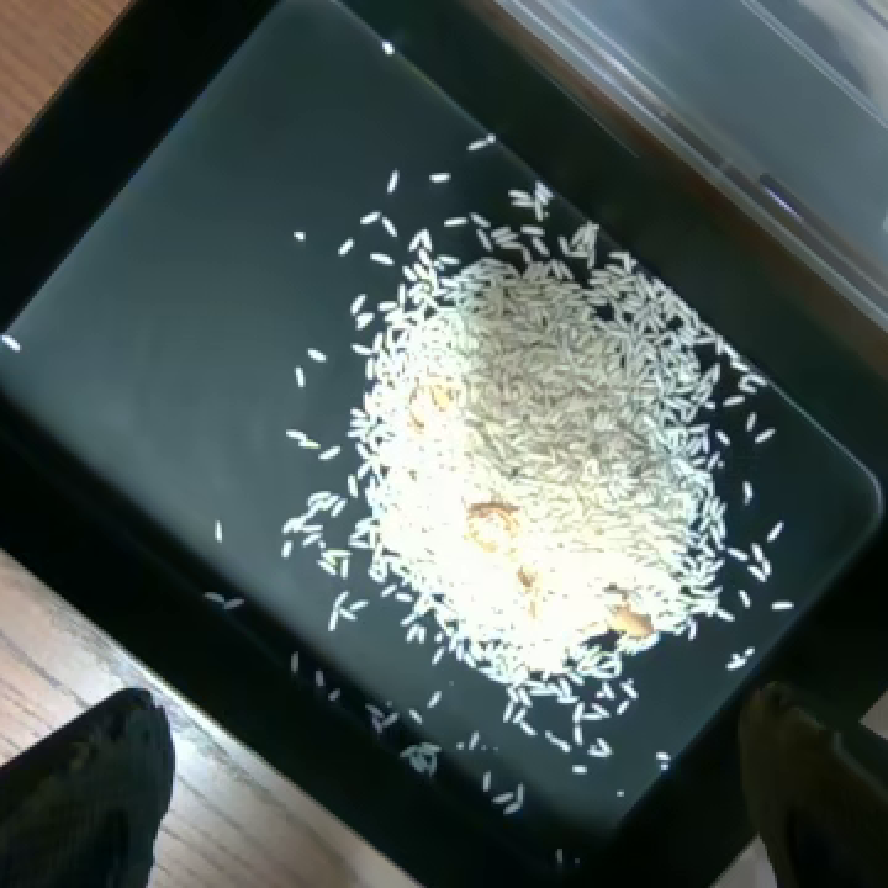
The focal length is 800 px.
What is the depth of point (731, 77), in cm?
22.2
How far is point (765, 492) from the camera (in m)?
0.252
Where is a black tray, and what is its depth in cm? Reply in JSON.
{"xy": [94, 435], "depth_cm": 24.5}
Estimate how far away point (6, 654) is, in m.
0.250
